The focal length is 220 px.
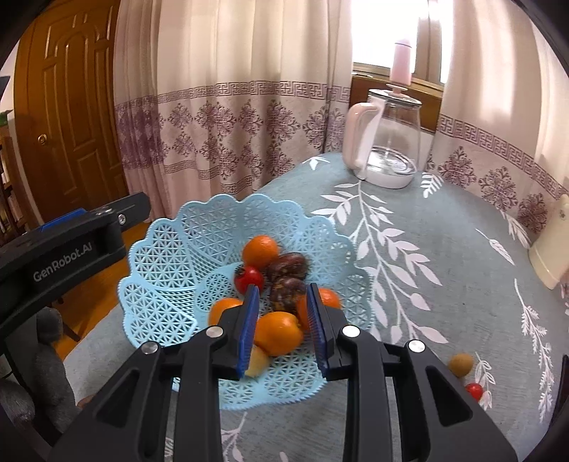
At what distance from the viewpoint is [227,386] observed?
0.403 ft

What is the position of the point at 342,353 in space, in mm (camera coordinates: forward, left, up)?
(67, -21, -42)

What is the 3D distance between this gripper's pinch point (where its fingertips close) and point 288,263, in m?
0.077

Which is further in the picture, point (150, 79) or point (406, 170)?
point (150, 79)

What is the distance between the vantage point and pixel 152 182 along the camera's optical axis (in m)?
1.234

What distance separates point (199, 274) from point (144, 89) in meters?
1.322

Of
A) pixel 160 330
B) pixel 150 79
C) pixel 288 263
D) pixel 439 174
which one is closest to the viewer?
pixel 160 330

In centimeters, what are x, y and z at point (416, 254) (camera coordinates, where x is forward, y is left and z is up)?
(26.3, -18.7, -2.8)

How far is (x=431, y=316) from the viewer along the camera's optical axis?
193mm

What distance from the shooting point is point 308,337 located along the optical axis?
172mm

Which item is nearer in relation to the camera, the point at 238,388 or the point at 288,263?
the point at 238,388

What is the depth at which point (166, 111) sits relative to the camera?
34.40 inches

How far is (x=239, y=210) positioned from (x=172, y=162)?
1.039 m

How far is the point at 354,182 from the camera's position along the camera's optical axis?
414mm

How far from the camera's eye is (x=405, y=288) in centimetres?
22.4

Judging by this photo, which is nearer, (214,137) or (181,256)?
(181,256)

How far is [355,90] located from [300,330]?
647 mm

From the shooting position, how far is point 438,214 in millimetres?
335

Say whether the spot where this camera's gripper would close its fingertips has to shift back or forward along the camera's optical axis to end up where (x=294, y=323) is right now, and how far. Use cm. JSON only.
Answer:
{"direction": "forward", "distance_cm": 3.2}

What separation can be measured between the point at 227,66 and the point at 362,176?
23.17 inches

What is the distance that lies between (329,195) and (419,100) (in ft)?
1.432

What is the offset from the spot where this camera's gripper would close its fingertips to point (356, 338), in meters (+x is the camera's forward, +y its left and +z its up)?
(-0.060, -0.026, -0.001)

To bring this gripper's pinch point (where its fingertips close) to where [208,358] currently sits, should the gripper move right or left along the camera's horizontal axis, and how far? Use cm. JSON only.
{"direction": "left", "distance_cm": 2.6}

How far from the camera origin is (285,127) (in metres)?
0.646

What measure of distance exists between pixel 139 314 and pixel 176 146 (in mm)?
1120

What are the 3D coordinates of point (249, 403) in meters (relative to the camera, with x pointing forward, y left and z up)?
(0.102, 0.020, -0.102)

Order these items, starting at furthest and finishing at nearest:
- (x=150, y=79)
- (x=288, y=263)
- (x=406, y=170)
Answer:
(x=150, y=79) > (x=406, y=170) > (x=288, y=263)
